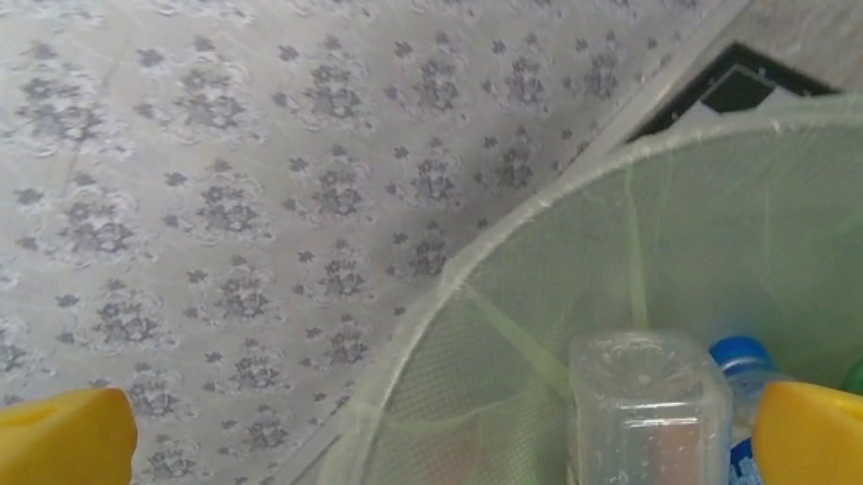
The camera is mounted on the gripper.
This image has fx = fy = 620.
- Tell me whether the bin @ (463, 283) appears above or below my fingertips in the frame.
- Above.
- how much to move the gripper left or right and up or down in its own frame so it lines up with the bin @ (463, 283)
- Right 9 mm, down 59 mm.
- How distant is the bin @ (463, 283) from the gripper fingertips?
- 137 mm.
